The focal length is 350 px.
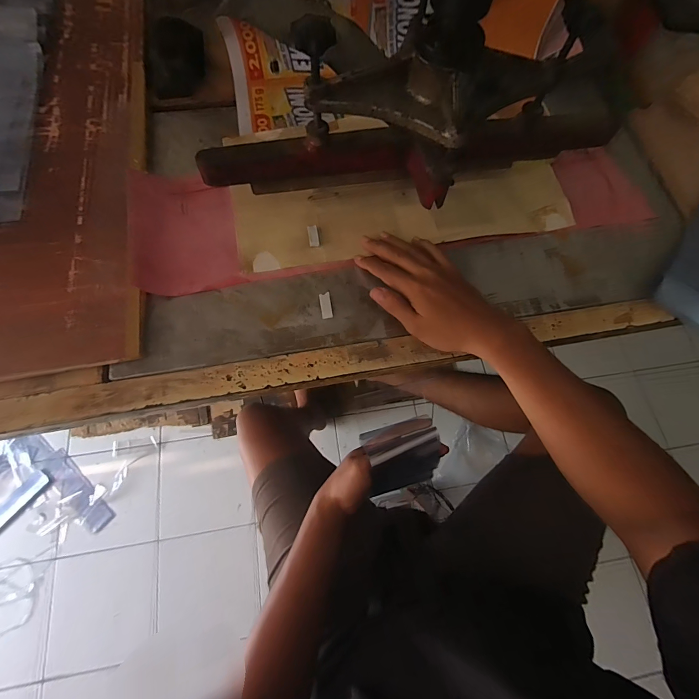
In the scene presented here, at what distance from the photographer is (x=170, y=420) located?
1214 millimetres

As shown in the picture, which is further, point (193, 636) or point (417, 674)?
point (193, 636)

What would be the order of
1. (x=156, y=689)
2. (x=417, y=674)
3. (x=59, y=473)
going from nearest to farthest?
(x=417, y=674)
(x=156, y=689)
(x=59, y=473)

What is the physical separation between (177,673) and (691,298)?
150.1 cm

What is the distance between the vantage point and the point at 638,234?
463 mm

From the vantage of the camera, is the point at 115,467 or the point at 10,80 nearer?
the point at 10,80

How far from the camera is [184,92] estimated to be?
1.699 feet

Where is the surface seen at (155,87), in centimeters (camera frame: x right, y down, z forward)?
(-28.4, -38.3, 50.5)

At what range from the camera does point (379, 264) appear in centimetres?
40.4

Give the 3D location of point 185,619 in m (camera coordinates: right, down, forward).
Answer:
(-0.513, 0.844, 1.082)

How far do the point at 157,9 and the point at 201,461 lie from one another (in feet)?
3.791

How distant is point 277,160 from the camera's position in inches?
14.90

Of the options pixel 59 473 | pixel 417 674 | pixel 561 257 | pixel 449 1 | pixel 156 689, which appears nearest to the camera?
pixel 449 1

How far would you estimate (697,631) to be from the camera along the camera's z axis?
0.857 ft

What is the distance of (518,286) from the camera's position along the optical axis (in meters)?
0.433

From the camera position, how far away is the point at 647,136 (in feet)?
1.762

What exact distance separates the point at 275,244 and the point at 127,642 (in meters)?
1.313

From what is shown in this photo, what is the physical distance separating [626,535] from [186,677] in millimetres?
1290

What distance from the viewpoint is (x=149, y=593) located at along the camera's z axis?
1071 millimetres

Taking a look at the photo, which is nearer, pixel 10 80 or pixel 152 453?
pixel 10 80

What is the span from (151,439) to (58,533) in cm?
36.8

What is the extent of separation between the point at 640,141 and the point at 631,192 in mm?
112

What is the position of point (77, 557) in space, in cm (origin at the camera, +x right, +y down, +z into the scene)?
(-85.7, 65.5, 109.1)
